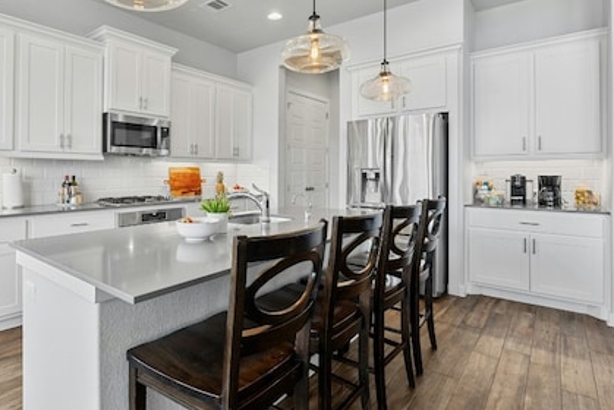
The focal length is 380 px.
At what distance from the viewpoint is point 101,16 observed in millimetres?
3683

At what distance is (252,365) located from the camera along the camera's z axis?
1251 millimetres

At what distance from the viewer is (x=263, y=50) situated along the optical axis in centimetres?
530

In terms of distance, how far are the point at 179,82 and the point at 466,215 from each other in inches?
139

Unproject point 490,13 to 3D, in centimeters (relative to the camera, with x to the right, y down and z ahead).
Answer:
(206, -223, 455)

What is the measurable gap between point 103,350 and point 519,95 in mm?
4355

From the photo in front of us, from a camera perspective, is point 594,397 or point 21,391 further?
point 594,397

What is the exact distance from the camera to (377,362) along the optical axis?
6.73 feet

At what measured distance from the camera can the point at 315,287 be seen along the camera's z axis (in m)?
1.34

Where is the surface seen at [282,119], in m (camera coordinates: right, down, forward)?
(-0.39, -1.23, 5.27)

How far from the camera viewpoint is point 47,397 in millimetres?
1468

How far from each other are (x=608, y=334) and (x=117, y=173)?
4.64 m

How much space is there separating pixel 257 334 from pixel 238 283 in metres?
0.20

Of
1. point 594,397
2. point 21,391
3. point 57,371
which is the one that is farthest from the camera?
point 594,397

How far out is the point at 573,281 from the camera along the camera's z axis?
12.6 ft

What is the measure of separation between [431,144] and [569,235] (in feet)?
4.58

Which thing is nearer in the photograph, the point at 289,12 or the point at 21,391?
the point at 21,391

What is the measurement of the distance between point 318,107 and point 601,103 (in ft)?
11.6

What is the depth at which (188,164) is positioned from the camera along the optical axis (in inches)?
191

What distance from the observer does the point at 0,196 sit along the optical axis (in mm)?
3007

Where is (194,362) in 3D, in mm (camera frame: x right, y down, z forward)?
(-376, 506, 1232)

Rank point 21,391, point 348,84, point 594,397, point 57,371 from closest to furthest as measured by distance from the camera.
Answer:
point 57,371
point 21,391
point 594,397
point 348,84

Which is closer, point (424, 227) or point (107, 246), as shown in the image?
point (107, 246)
